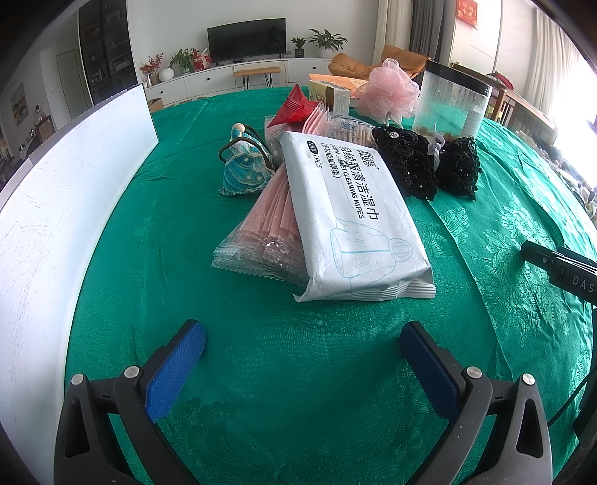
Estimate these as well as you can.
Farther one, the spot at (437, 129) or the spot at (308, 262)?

The spot at (437, 129) lies farther out.

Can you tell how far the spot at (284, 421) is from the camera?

About 8.4 centimeters from the camera.

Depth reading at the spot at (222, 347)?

10.5 centimeters.

